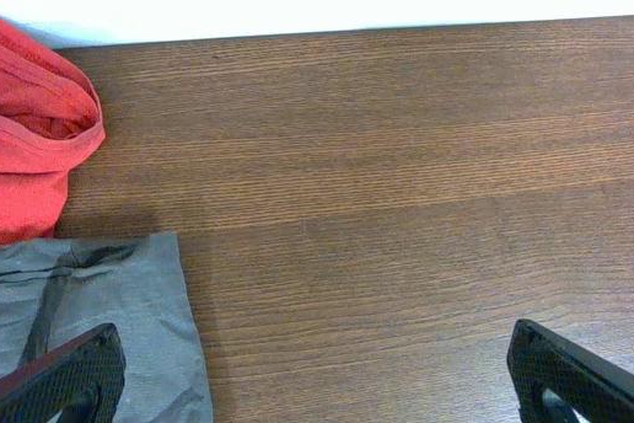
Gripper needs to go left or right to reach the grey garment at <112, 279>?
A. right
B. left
B. left

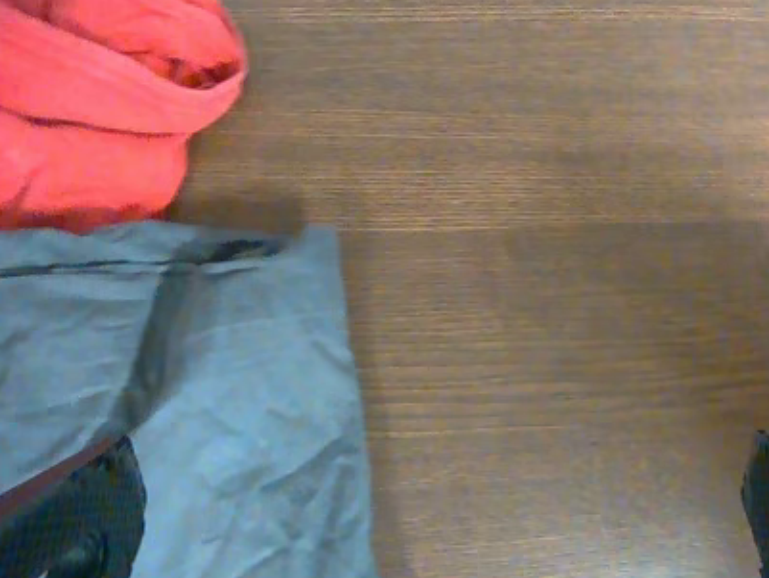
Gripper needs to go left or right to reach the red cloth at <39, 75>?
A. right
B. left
B. left

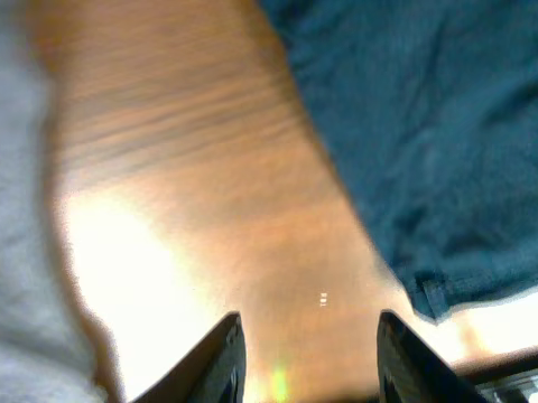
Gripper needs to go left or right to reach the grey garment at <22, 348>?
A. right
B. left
B. left

